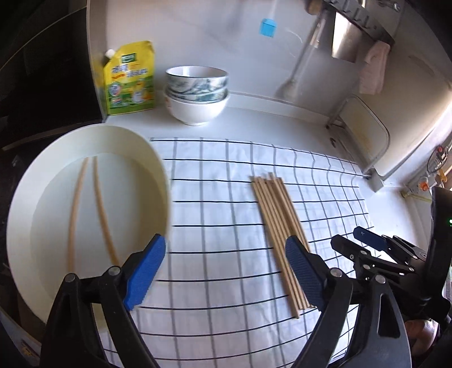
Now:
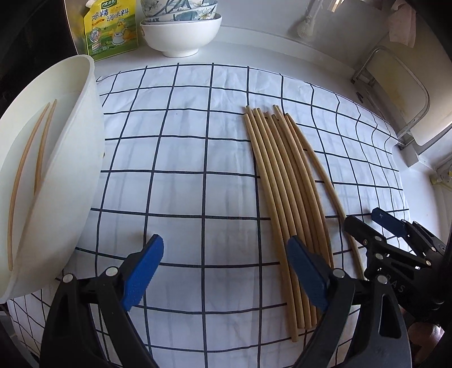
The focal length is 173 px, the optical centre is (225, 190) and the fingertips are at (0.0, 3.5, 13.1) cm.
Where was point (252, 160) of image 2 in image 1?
[260, 214]
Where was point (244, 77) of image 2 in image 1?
[249, 151]
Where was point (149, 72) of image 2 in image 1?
[179, 144]
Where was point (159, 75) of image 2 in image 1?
[188, 148]
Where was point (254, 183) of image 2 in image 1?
[263, 229]
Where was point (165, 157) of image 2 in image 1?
[208, 216]
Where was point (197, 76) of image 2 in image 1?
[217, 152]
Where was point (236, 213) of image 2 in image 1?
[254, 247]
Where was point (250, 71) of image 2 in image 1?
[253, 146]
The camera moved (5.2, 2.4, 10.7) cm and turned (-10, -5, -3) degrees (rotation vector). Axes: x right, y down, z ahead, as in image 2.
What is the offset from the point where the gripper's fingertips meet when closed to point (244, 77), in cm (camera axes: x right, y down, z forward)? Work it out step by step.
In image 1: (249, 151)
Lens distortion: too large to triangulate
Depth by eye ~ 19.2 cm
Right of the camera ~ 2.5 cm
Down from the camera ~ -14.8 cm
From the fingertips = (right, down, depth) - fingertips = (2.5, -14.8, 19.2) - (0.0, 3.5, 13.1) = (2.5, -18.3, 6.1) cm
Is that point where the fingertips would close? no
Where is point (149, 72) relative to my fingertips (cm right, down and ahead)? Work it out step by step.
In image 1: (179, 144)
Lens distortion: too large to triangulate
Depth by eye ~ 18.0 cm
Right of the camera ~ -10.5 cm
Down from the camera ~ -16.2 cm
From the fingertips = (right, down, depth) - fingertips = (-10.5, -16.2, 18.0) - (0.0, 3.5, 13.1) = (-10.5, -19.7, 4.9) cm
Is that point where the fingertips would close? no
